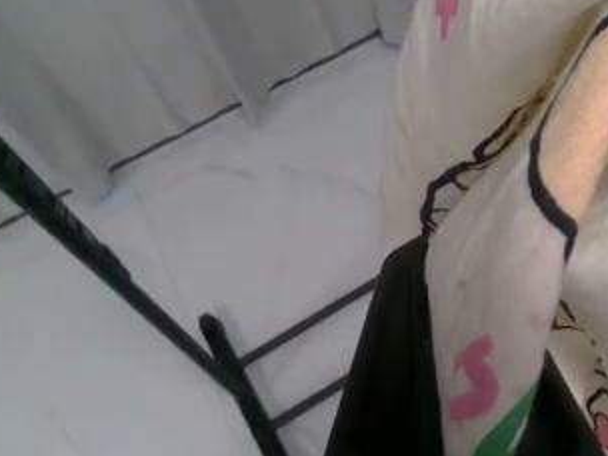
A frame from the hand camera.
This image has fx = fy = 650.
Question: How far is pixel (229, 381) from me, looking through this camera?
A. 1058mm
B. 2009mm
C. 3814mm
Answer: A

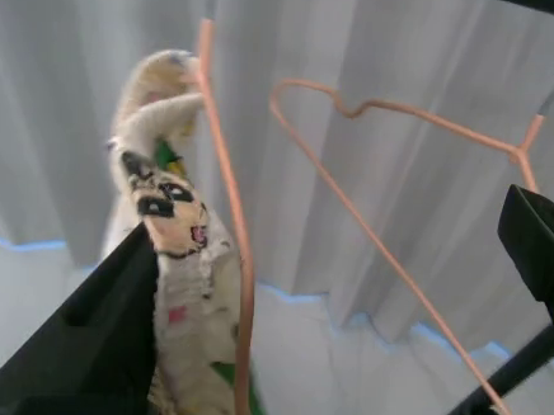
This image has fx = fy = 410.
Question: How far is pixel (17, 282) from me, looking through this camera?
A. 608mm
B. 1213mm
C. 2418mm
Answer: B

